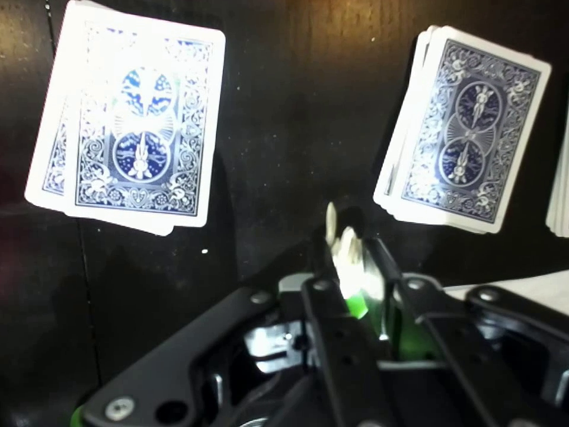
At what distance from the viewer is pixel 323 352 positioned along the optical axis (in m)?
0.091

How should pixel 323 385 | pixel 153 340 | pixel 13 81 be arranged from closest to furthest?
pixel 323 385 < pixel 13 81 < pixel 153 340

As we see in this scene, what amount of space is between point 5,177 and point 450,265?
22.1cm

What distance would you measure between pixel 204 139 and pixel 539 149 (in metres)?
0.172

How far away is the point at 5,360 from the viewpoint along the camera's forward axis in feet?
0.660

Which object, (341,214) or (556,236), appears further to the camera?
(556,236)

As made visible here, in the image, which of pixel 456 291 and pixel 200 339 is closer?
pixel 200 339

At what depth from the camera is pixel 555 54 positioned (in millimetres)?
224

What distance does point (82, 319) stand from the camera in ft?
0.671

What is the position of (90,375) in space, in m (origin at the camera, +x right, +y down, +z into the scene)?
(-0.095, 0.079, 0.210)

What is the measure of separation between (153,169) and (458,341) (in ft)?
0.489

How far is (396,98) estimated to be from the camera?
0.697ft

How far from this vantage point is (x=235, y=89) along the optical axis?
0.199 metres

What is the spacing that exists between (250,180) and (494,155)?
122mm

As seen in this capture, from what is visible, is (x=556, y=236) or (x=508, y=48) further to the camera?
(x=556, y=236)

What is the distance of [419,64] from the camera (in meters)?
0.208

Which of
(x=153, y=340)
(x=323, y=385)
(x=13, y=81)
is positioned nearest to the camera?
(x=323, y=385)

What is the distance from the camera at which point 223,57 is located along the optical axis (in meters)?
0.195

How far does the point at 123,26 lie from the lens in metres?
0.186

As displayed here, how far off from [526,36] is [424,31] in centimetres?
5.3

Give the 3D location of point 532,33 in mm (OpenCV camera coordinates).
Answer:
(122, -89, 220)

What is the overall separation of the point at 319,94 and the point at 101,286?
0.452 feet

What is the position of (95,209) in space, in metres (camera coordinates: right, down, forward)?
(-0.086, -0.002, 0.195)
